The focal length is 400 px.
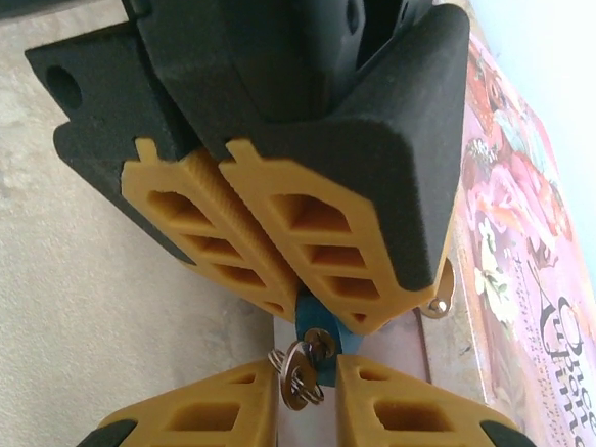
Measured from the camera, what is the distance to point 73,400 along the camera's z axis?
0.450 feet

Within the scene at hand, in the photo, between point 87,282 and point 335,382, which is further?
point 87,282

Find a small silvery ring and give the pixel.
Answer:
(300, 373)

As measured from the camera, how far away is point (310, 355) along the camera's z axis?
9.3 cm

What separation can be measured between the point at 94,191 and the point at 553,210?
9.10 inches

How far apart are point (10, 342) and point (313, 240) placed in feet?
0.410

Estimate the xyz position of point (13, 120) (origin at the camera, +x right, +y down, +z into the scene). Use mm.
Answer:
(-107, -39, 153)

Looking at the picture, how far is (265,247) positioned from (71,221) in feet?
0.373

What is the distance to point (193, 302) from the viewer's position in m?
0.173

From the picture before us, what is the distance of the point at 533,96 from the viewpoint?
558 millimetres

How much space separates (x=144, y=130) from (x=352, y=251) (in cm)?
3.6

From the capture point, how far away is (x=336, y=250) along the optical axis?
0.223 ft

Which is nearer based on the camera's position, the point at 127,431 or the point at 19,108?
the point at 127,431

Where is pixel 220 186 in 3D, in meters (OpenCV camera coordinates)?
(-0.011, -0.005, 0.060)

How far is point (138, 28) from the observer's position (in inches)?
1.58

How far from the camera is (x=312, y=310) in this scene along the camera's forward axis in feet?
0.294

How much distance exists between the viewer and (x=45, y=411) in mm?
132

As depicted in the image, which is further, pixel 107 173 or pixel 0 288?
pixel 0 288
